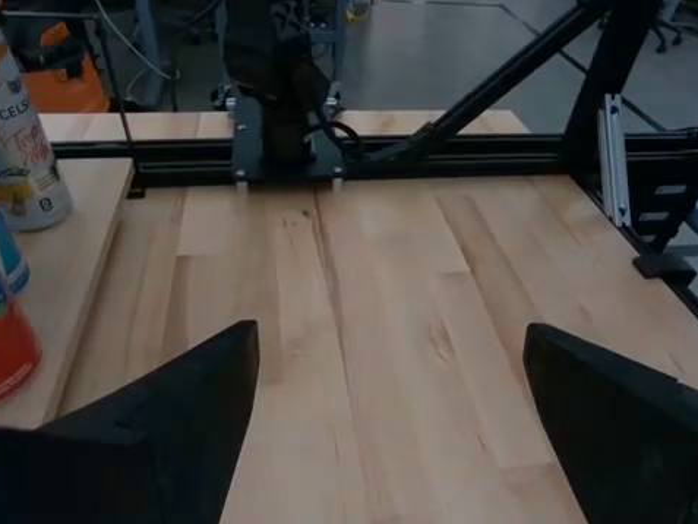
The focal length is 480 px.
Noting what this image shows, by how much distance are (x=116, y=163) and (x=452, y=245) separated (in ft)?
1.156

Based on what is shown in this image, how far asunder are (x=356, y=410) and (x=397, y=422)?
0.030 m

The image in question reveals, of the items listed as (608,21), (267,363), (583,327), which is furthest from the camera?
(608,21)

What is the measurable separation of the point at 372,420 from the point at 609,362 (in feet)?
0.892

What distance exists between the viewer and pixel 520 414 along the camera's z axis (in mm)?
344

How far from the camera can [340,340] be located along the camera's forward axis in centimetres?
38.7

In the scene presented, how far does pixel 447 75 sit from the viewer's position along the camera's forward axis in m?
3.010

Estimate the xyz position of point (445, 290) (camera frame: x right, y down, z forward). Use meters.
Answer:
(0.090, 0.027, 0.437)

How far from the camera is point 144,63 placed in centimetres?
292.0

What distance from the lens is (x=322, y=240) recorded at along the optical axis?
481 mm

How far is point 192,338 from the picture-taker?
0.381 metres

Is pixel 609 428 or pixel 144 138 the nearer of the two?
pixel 609 428

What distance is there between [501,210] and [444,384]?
256 mm

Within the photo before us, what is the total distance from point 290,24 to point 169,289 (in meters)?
0.271

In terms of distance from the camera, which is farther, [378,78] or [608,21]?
[378,78]

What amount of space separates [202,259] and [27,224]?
5.56 inches

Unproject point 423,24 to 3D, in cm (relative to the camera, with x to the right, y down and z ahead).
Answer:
(60.6, -192.1, 381.4)

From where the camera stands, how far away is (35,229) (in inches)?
15.61

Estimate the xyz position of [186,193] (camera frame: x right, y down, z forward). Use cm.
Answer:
(-17.8, -7.5, 52.6)

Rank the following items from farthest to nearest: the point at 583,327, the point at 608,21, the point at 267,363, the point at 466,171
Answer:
the point at 466,171, the point at 608,21, the point at 583,327, the point at 267,363

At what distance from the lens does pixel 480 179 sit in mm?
585

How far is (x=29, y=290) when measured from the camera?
349 millimetres

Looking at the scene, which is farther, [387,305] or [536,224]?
[536,224]
